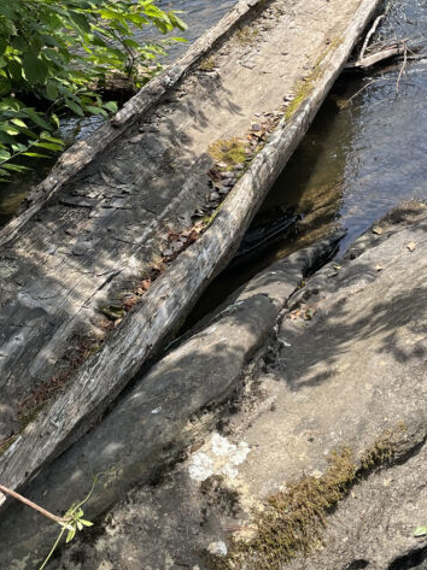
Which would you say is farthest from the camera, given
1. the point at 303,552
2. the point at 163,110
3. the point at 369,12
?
the point at 369,12

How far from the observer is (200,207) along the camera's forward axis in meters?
3.96

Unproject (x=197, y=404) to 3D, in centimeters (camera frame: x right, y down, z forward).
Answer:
(-6, 41, 295)

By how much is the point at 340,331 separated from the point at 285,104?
1.99 metres

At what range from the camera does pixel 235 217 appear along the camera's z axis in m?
3.78

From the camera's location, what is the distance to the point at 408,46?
616 centimetres

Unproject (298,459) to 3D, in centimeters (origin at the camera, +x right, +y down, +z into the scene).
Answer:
(27, 55, 276)

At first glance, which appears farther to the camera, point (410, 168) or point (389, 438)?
point (410, 168)

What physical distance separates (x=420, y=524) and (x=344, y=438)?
1.16ft

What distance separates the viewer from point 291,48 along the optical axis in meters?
5.36

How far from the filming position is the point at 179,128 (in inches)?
175

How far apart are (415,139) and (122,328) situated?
2.83 meters

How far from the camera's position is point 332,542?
102 inches

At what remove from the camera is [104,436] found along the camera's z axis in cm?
287

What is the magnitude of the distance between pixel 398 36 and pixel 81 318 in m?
4.26

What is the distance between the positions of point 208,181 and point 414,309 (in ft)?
4.53

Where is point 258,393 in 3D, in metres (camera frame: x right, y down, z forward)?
(0.16, 0.38, 3.05)

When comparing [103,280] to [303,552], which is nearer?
[303,552]

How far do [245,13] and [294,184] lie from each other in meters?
1.41

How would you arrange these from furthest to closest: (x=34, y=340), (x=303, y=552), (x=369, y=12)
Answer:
(x=369, y=12)
(x=34, y=340)
(x=303, y=552)

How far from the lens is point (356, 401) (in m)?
2.87

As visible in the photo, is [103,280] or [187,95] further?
[187,95]

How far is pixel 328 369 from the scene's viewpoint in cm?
307
